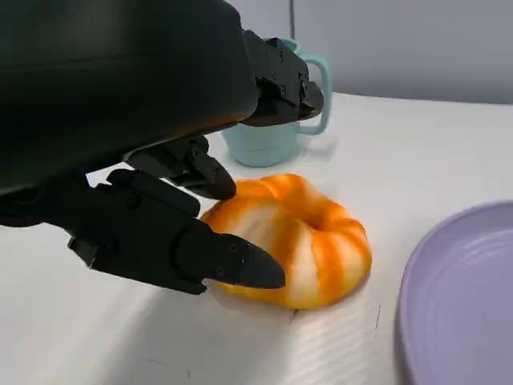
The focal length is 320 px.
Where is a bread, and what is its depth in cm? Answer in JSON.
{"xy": [296, 240], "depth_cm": 17.1}
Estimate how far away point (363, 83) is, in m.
0.43
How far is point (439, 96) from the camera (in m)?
0.41
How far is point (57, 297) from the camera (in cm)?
21.0
